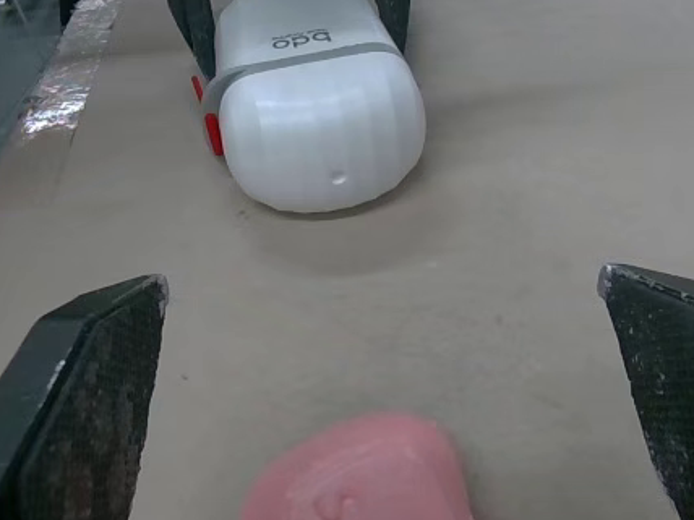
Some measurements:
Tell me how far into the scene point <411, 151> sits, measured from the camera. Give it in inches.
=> 8 in.
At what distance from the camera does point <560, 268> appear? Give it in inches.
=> 7 in.
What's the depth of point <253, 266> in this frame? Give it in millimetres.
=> 198 mm.
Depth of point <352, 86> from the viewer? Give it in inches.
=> 8 in.
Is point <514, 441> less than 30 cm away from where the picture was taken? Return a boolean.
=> True
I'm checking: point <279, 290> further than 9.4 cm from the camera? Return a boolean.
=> True
